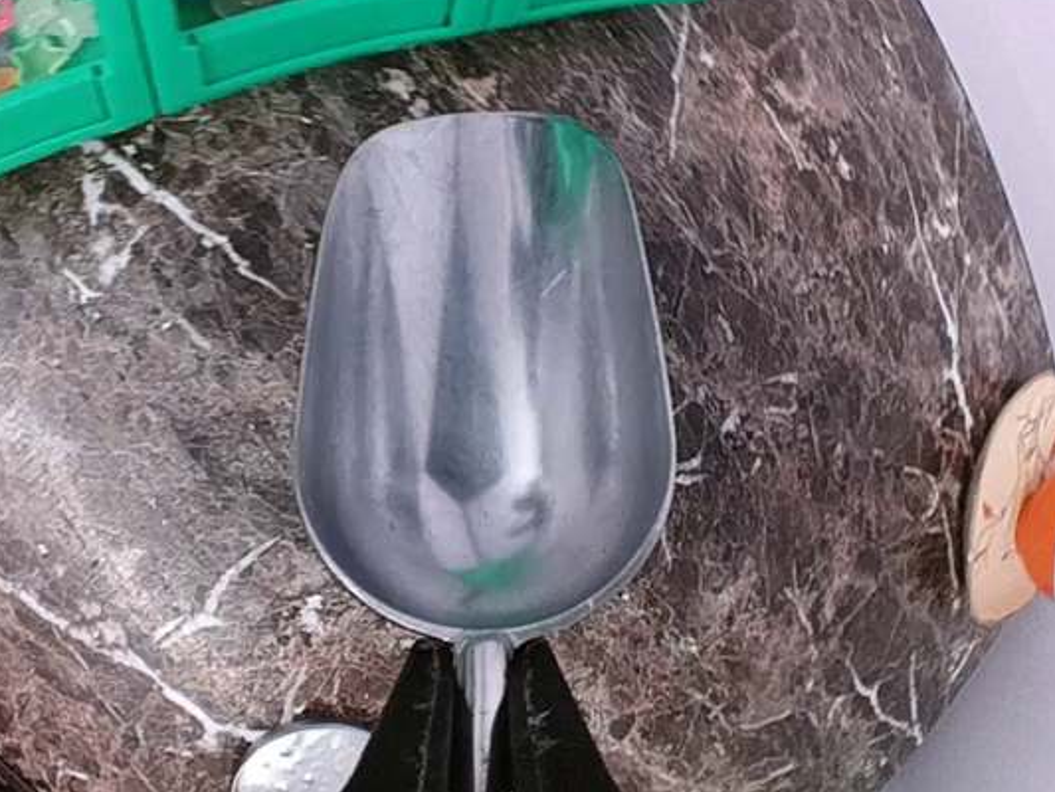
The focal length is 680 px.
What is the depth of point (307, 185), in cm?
25.7
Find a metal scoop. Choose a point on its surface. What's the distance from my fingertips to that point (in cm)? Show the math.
Where the fingertips would meet: pixel (478, 666), depth ≈ 9.4 cm
Metal scoop: pixel (515, 280), depth ≈ 11.7 cm
Forward = object depth - fingertip depth = 11.7 - 9.4 = 2.3 cm
Right of the fingertips ≈ 0.6 cm
Down from the fingertips ≈ -5.9 cm
Total distance = √(forward² + right² + down²) = √(2.3² + 0.6² + (-5.9)²) = 6.4 cm
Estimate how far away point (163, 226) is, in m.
0.240
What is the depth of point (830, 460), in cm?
34.5
